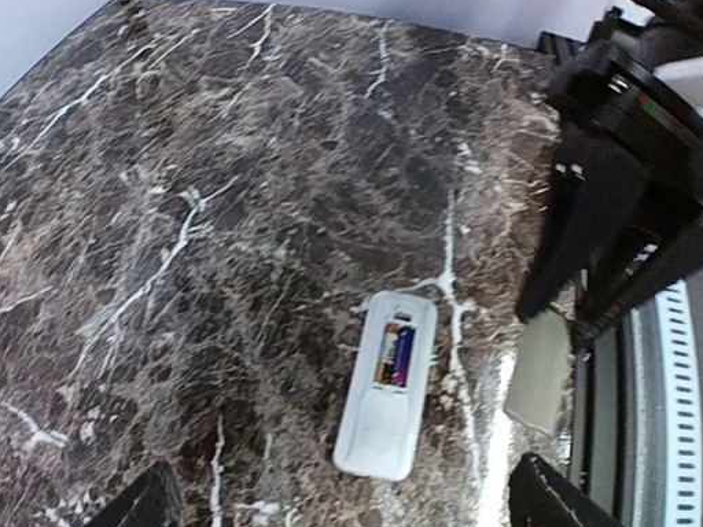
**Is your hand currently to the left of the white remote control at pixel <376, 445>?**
Yes

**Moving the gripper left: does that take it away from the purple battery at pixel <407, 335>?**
Yes

